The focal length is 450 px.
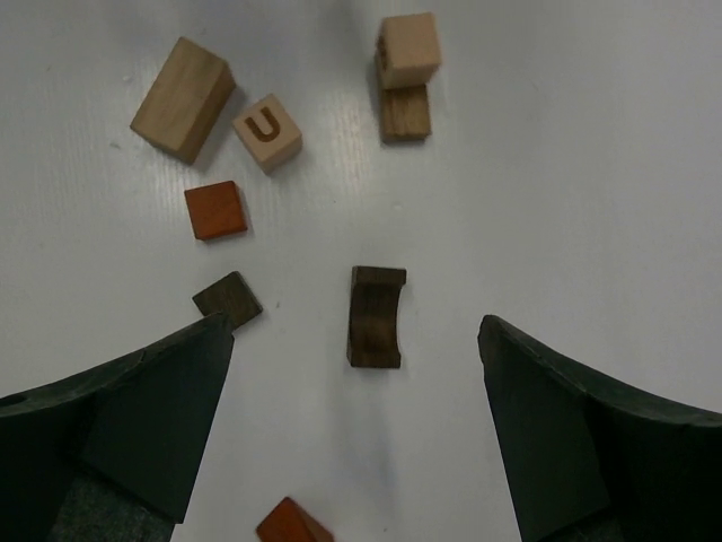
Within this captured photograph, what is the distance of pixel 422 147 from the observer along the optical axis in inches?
11.48

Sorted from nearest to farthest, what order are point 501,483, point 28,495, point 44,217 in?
point 28,495, point 44,217, point 501,483

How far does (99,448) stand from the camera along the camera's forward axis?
0.08 metres

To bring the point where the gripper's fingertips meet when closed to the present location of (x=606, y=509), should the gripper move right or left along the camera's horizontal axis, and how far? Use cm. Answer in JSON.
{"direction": "right", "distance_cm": 4.3}

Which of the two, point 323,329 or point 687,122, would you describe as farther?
point 687,122

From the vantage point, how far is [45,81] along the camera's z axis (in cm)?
26.1

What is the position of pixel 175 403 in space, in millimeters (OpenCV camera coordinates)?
(-47, 33, 107)

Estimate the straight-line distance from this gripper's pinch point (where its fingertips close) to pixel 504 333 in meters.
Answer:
0.05

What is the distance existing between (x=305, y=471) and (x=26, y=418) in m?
0.25

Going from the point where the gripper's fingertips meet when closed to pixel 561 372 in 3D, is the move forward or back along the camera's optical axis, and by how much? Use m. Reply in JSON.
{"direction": "back", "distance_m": 0.056}

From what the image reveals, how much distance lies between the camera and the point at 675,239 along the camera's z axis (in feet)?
1.04

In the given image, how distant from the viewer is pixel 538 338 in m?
0.30

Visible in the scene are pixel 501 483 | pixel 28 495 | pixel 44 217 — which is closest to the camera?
pixel 28 495

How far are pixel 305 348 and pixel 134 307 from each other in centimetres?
10.7

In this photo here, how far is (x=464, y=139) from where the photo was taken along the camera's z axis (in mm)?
295

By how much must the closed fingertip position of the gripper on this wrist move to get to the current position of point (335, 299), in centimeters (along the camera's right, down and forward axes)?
(-1.7, 0.1, 13.6)

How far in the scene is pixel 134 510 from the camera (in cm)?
8.9

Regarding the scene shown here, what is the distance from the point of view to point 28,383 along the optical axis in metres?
0.26

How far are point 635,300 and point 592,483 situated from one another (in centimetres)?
28.5

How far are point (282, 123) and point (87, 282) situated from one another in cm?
15.2

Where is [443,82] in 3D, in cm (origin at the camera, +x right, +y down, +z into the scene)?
(4.9, -12.3, 29.3)

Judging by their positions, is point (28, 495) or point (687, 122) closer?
point (28, 495)

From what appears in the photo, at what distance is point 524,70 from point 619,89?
0.07 m

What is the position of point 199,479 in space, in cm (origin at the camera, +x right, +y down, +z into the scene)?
(-10.7, 13.1, 27.4)

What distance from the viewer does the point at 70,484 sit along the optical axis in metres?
0.07

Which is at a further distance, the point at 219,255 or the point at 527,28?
the point at 527,28

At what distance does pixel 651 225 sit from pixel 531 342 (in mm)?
260
